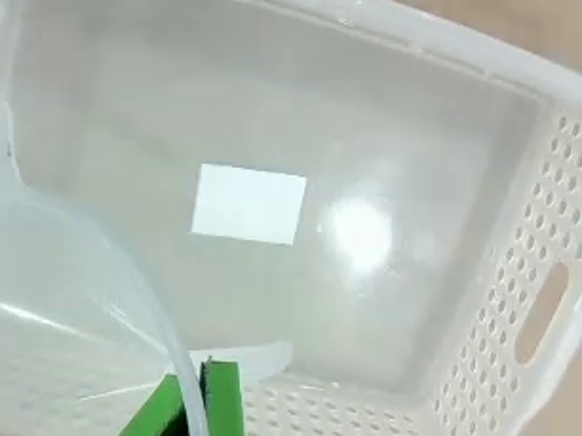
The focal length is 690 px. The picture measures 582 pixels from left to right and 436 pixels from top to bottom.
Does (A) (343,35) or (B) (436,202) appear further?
(B) (436,202)

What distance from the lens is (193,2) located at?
0.952 feet

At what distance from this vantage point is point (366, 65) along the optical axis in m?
0.31

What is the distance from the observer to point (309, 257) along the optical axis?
34.6cm

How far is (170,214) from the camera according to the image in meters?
0.33

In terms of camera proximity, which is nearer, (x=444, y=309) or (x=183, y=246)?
(x=183, y=246)

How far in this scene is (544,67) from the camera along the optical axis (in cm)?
25.3

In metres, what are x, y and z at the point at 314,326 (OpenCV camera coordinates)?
(0.013, 0.057, 0.362)

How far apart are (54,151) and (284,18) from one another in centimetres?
12.2

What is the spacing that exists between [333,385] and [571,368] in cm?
15.8

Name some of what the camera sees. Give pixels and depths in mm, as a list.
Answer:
- translucent funnel [19,336]: 185 mm

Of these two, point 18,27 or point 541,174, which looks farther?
point 541,174

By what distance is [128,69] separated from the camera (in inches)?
11.66

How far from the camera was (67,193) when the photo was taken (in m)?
0.31

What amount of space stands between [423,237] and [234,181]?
103 millimetres

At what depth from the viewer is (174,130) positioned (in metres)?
0.31

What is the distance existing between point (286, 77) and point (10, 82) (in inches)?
4.96

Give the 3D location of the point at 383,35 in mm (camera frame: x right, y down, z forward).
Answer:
(44, -83, 309)
